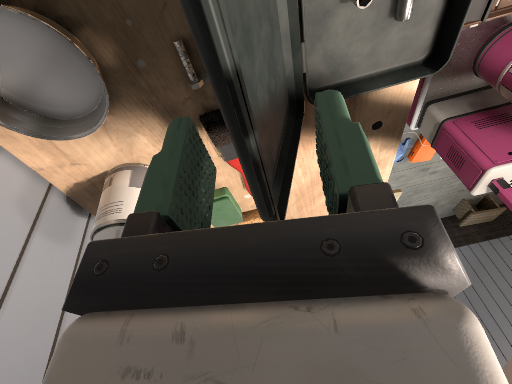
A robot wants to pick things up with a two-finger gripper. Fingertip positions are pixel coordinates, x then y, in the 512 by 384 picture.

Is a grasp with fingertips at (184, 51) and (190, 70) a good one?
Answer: No

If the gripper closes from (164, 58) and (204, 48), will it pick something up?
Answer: Yes

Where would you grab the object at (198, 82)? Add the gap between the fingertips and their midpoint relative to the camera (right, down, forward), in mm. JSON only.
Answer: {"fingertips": [[175, 65], [201, 60]], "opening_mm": 33, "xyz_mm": [-83, -158, 324]}

